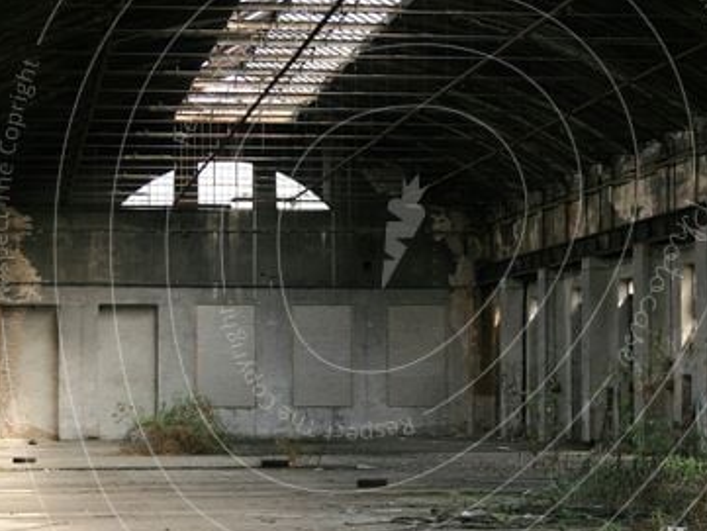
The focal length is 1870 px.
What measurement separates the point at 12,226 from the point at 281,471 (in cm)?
2052

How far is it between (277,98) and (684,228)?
10092 millimetres

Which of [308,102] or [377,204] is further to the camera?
[377,204]

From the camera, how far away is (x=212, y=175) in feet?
174

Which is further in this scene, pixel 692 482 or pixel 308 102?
pixel 308 102

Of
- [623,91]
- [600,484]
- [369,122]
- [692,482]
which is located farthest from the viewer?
[369,122]

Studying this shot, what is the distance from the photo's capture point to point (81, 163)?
49798 mm

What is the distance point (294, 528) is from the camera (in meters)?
20.6

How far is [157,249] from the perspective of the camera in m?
53.1

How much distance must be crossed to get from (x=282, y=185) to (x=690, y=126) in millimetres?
17359

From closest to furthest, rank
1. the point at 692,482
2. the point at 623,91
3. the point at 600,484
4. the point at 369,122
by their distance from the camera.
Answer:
the point at 692,482, the point at 600,484, the point at 623,91, the point at 369,122

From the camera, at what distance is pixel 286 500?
2565cm

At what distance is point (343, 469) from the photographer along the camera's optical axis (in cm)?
3510

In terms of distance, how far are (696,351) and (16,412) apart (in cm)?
2144

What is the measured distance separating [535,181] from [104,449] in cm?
1351

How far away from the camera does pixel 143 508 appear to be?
2425cm

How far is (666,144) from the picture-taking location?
4071cm

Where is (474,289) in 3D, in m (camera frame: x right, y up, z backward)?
(3.64, -0.71, -55.95)

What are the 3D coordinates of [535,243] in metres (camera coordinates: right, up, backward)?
(4.95, 0.59, -50.68)

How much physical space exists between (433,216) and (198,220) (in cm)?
724

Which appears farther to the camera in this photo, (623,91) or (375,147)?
(375,147)

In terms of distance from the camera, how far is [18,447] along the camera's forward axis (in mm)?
45930

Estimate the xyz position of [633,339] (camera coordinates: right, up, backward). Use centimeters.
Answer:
(656, -174, -4358)
